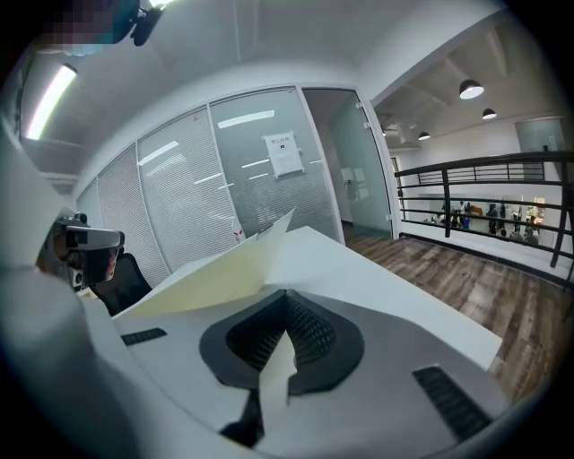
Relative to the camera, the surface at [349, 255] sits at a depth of 16 in.
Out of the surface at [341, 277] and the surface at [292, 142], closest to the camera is the surface at [341, 277].
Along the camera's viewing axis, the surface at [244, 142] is 50 in out.
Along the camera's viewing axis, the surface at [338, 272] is 14 in out.
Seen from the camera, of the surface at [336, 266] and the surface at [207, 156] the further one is the surface at [207, 156].
